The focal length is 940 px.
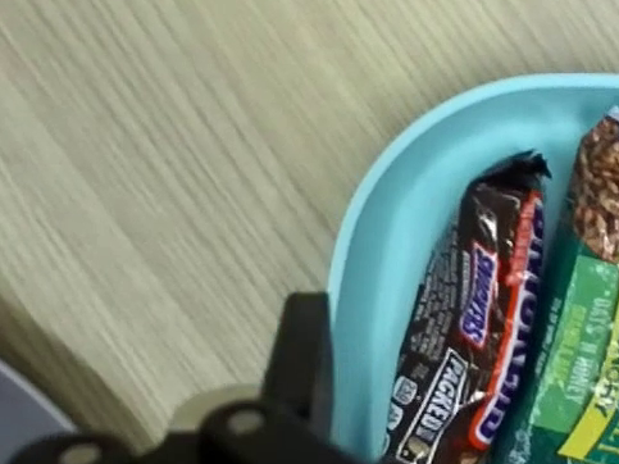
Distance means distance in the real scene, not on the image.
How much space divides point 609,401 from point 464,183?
78mm

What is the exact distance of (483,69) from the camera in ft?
0.920

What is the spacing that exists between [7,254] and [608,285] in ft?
0.608

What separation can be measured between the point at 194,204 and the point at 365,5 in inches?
3.18

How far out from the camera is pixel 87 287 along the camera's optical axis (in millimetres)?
306

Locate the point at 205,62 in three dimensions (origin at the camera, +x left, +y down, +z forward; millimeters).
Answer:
(31, -51, 288)

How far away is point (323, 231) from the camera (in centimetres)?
29.5

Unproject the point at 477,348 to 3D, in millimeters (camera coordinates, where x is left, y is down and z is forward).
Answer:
(-50, 34, 274)

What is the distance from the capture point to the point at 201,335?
0.306 metres

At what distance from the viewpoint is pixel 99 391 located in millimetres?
313

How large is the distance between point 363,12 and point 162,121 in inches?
2.74

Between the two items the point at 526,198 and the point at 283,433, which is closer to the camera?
the point at 283,433

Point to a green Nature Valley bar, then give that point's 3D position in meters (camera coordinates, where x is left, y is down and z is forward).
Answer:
[611, 331], at (-0.088, 0.029, 0.266)

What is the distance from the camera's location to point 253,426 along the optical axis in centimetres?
11.7

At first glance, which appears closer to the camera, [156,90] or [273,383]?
[273,383]

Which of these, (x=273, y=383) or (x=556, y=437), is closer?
(x=273, y=383)

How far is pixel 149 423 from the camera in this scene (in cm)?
31.4

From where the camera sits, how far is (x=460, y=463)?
0.283 meters
